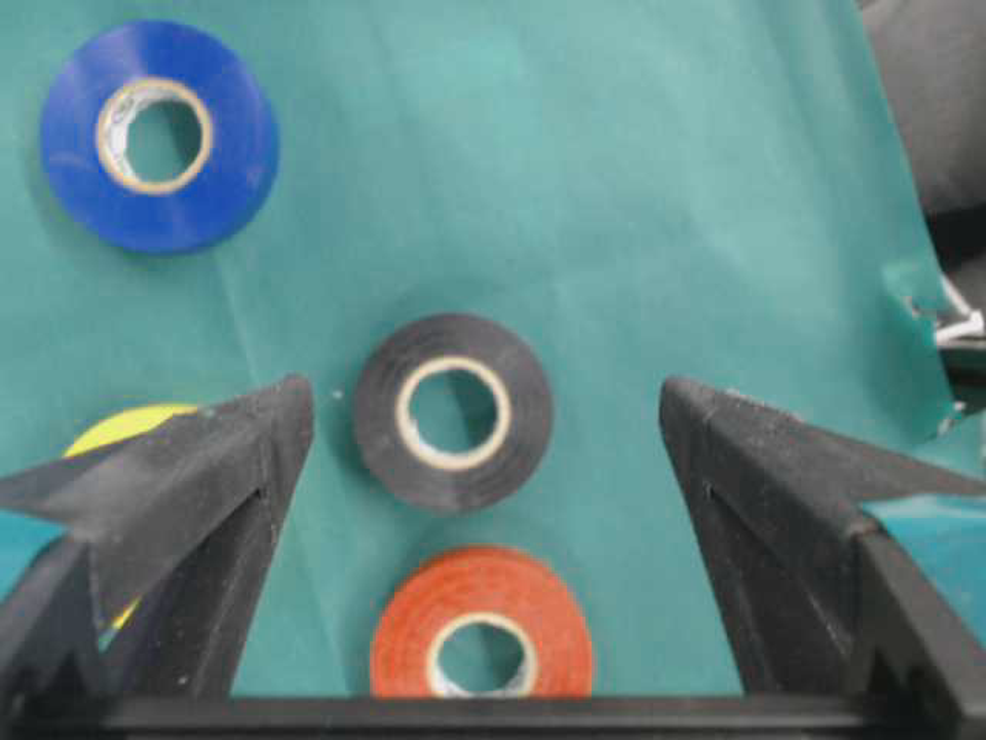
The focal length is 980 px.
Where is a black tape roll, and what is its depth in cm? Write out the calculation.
Position in the image: (425, 477)
Edge pixels: (356, 413), (552, 413)
Size in the image = 552 - 356 = 196 px
Real size ~ 6.6 cm
Distance from the camera = focal length * real size / size in the image = 980 * 6.6 / 196 = 33.0 cm
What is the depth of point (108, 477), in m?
0.11
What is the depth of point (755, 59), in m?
0.35
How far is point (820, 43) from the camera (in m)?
0.35
